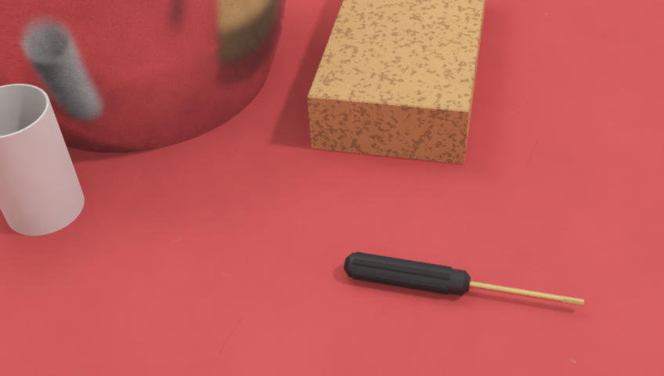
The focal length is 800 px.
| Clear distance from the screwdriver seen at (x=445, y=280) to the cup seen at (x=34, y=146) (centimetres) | 16.1 |
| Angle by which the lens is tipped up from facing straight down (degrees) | 46 |
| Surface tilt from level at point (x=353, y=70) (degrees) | 0 |
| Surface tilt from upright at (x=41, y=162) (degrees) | 0 |
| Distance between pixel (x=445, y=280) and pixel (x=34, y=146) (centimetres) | 22.1 |
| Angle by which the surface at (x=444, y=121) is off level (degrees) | 90 |
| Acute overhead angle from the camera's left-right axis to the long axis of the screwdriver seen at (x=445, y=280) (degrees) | 14 |
